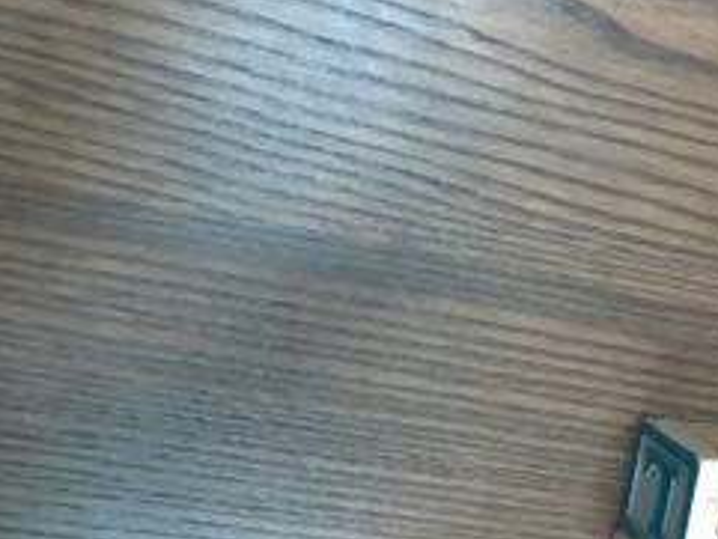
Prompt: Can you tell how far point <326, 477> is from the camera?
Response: 23.5 cm

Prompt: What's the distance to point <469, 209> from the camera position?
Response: 22.9 cm

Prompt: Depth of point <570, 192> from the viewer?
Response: 23.4 cm

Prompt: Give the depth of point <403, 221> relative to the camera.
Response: 22.7 cm

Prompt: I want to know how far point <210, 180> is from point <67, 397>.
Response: 5.8 cm

